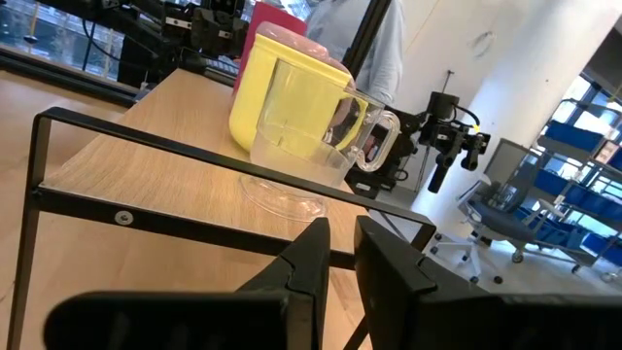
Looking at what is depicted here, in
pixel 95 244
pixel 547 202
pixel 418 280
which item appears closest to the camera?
pixel 418 280

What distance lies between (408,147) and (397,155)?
0.119 ft

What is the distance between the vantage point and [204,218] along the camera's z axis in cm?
15.3

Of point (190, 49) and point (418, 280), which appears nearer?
point (418, 280)

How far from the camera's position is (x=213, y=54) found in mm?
593

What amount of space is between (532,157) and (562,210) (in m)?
0.90

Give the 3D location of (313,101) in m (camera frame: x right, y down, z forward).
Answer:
(0.000, -0.060, 0.247)

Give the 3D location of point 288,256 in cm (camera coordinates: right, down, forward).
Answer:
(-0.6, 1.9, 7.7)

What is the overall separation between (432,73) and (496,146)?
34.45 inches

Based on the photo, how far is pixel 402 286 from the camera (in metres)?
0.07

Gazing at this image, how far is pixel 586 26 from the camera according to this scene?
7.945 feet

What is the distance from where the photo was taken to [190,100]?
35.1 centimetres

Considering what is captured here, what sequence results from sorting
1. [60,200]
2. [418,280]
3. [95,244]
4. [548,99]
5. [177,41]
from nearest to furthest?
[418,280], [60,200], [95,244], [177,41], [548,99]

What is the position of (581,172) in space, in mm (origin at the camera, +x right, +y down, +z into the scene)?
(2639, -53, 3067)

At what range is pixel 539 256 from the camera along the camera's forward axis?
3.36m

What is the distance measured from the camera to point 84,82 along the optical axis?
64.9 cm

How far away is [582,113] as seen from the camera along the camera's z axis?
124.57 inches

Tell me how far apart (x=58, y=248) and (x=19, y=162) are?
0.16 metres

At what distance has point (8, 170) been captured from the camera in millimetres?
347

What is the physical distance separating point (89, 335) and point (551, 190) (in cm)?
388.6

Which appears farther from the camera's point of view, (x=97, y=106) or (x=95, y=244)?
(x=97, y=106)

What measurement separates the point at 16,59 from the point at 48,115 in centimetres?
71.4
